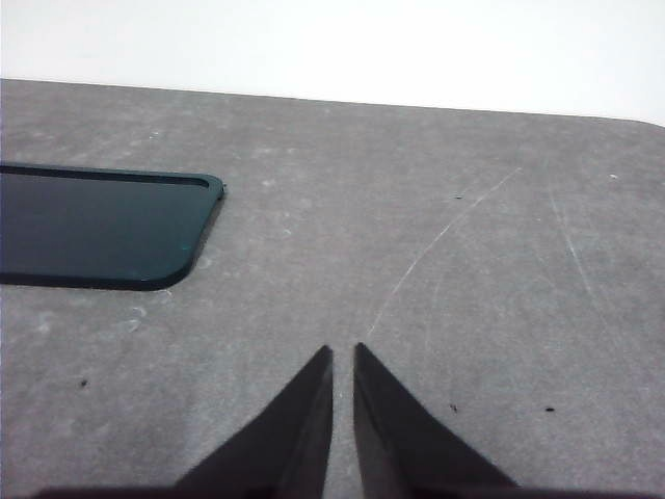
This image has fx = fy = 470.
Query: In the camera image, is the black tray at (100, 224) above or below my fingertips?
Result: above
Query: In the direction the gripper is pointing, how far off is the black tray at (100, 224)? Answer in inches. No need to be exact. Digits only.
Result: 10
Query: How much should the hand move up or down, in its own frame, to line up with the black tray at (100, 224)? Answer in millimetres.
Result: 43 down
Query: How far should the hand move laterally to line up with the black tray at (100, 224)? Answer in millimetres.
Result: 187 to the left
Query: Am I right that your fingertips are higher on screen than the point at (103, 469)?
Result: yes
